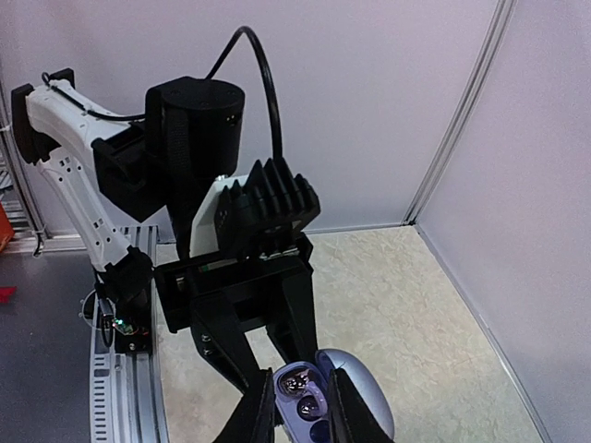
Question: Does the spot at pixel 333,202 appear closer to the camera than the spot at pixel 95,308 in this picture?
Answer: Nope.

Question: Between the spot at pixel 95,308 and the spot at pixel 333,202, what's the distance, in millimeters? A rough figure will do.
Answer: Straight line: 604mm.

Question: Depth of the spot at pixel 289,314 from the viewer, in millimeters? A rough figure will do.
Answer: 170mm from the camera.

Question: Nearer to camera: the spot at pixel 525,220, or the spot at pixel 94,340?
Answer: The spot at pixel 94,340 is closer.

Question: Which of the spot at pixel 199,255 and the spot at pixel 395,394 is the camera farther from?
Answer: The spot at pixel 395,394, by depth.

